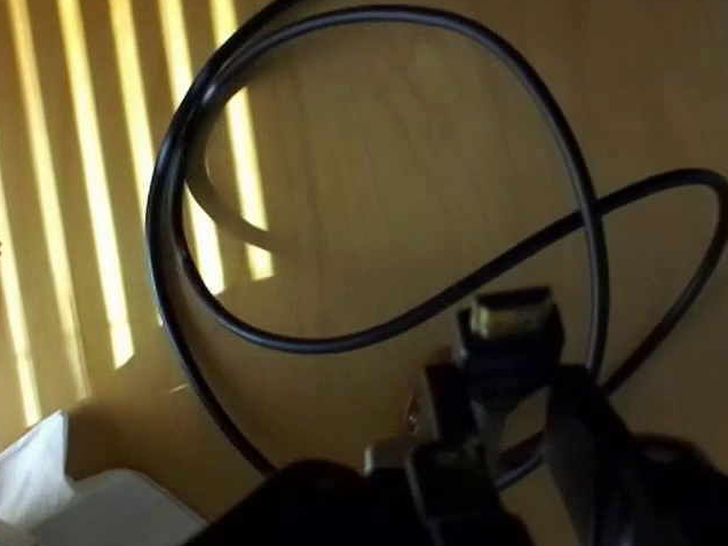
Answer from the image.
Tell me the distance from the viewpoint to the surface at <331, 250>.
46.5 cm
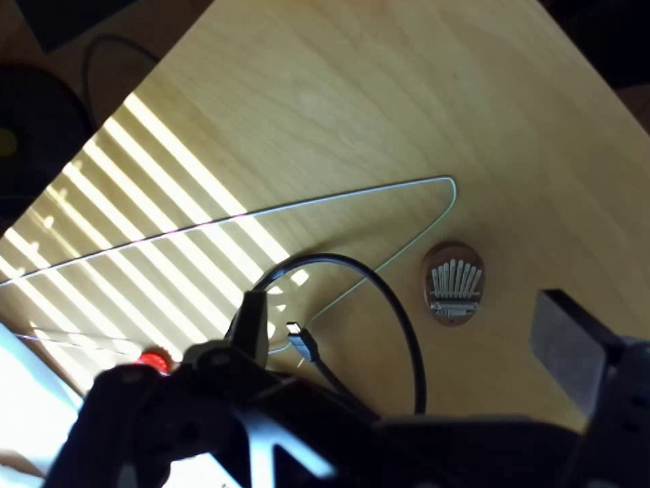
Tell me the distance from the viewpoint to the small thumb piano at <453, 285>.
40.6 cm
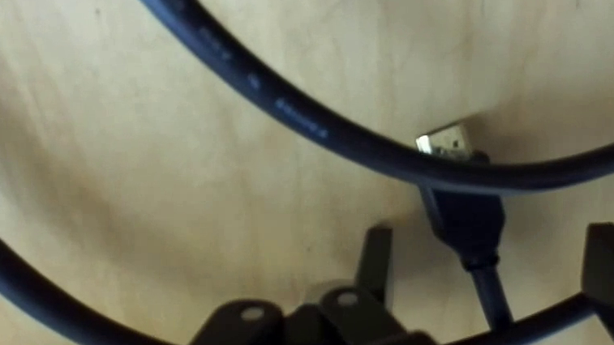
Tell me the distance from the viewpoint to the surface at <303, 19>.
13.4 cm
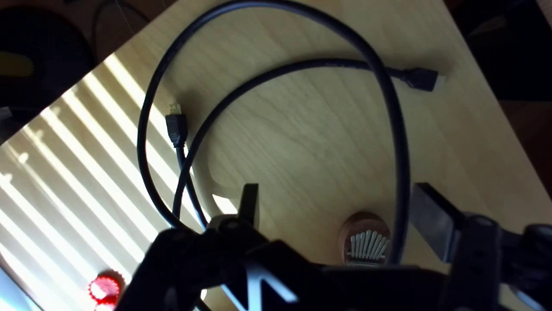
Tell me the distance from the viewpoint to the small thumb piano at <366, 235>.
31.3 cm
